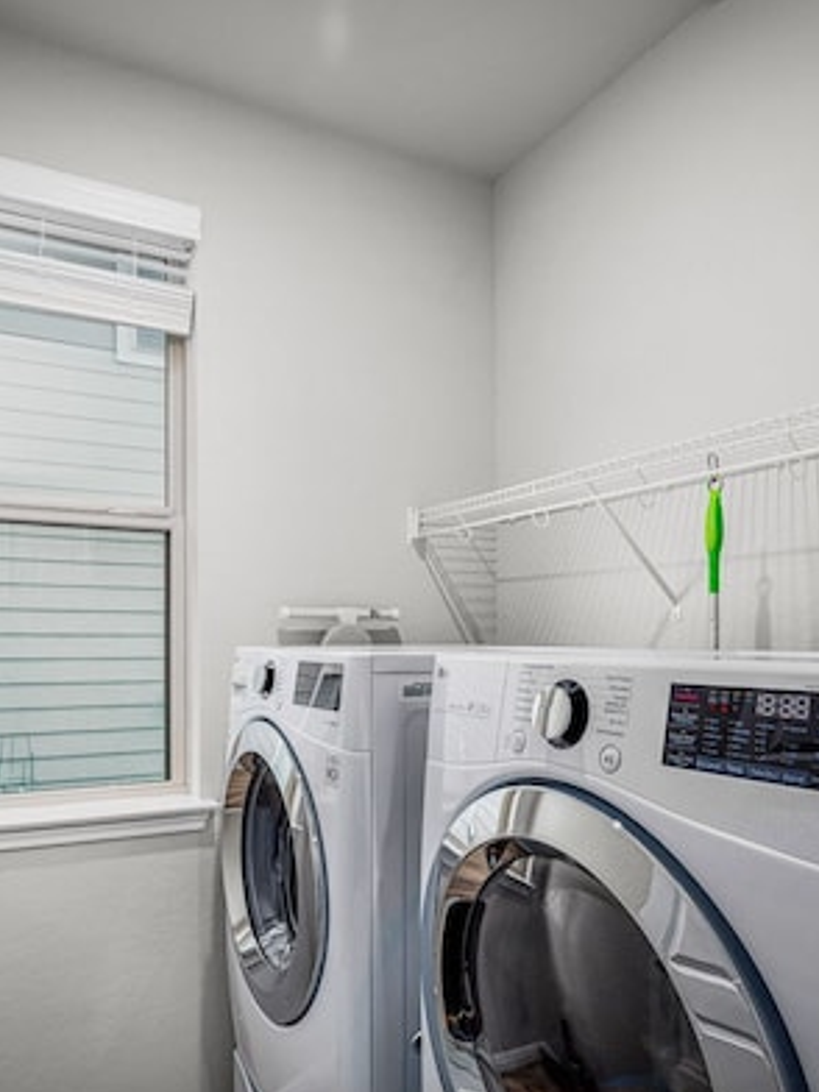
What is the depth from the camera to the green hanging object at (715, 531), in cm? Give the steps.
Edge pixels: (715, 481), (715, 595)
Physical span across the view ~ 21.6 cm
Span in pixels = 595 - 481 = 114 px
Focal length ~ 850 px
Depth = focal length * physical span / span in pixels = 850 * 21.6 / 114 = 161.1 cm
